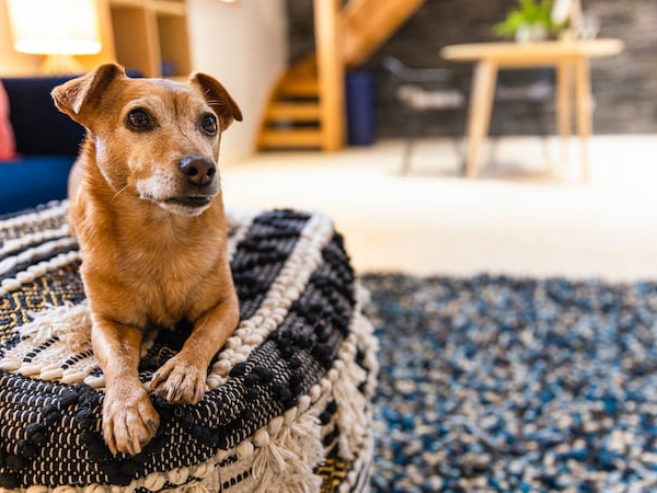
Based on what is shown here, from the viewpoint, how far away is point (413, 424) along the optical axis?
1.39 m

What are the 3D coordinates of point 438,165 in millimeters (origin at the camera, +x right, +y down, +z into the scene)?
(877, -641, 4723)

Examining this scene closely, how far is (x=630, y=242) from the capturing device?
255cm

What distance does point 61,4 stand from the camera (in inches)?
93.7

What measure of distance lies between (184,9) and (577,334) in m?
3.34

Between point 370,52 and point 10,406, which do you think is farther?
point 370,52

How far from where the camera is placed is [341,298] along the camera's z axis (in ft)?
3.44

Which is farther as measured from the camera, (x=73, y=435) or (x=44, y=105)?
(x=44, y=105)

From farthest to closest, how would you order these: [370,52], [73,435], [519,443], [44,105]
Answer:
1. [370,52]
2. [44,105]
3. [519,443]
4. [73,435]

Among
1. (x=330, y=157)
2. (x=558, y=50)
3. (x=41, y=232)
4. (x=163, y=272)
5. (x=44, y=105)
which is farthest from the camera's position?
(x=330, y=157)

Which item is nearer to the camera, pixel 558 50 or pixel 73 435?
pixel 73 435

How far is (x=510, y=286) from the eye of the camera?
2082 millimetres

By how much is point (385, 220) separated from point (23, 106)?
1784 millimetres

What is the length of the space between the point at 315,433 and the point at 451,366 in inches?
35.6

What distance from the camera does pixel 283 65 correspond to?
6471 millimetres

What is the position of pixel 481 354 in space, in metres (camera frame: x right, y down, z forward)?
(0.43, 0.31, 1.68)

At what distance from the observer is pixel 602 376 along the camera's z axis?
5.06 feet

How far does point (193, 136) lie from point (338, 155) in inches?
191

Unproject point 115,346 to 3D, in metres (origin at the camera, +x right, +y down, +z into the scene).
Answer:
(-0.26, 0.12, 0.75)

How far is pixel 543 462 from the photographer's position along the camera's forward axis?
1.25m

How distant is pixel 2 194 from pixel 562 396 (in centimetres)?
142

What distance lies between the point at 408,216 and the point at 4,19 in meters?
2.08

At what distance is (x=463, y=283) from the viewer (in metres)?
2.12
